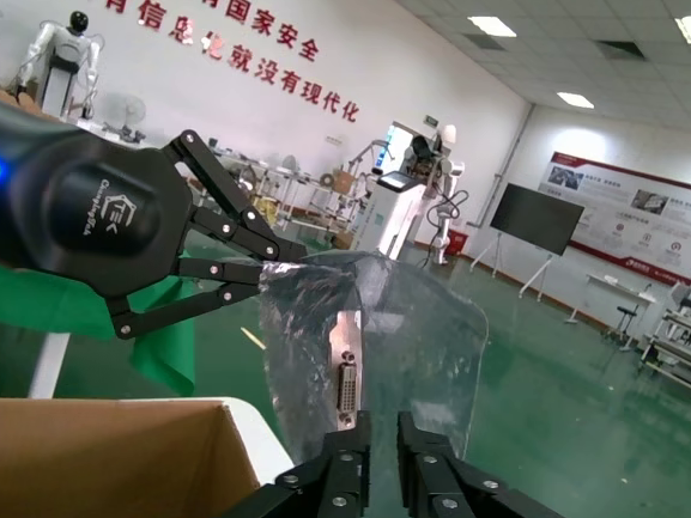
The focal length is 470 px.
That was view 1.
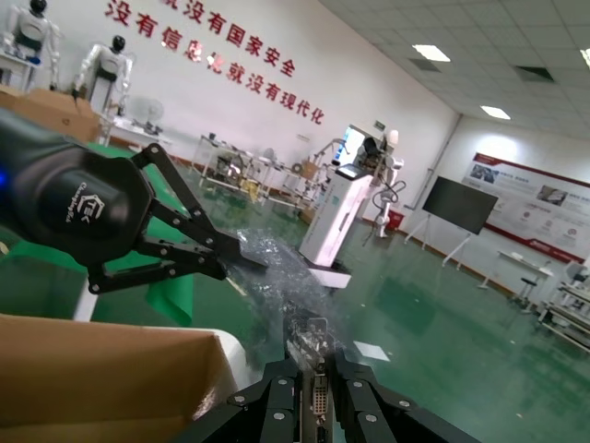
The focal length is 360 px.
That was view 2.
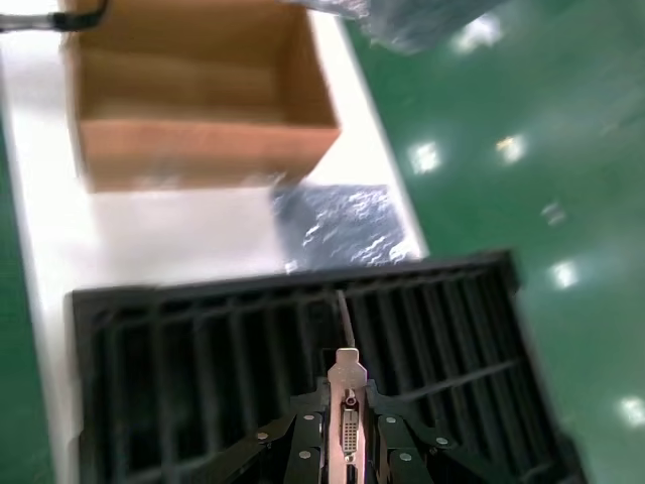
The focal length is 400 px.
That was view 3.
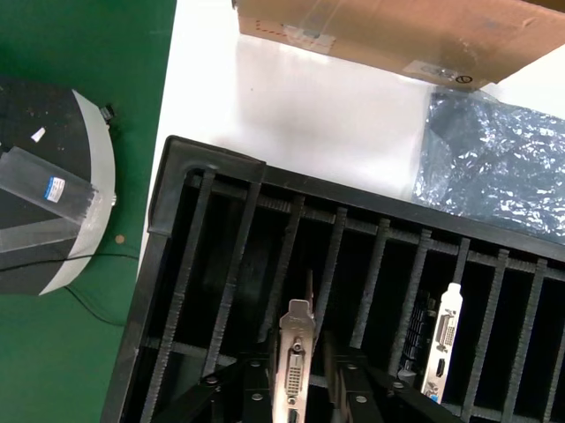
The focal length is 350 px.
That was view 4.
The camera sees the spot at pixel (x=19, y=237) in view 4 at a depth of 0.79 meters.
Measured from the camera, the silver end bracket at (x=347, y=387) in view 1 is 0.19 meters away.
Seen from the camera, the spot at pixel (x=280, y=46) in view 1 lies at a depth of 5.44 meters.
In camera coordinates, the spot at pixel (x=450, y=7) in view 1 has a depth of 5.50 meters.
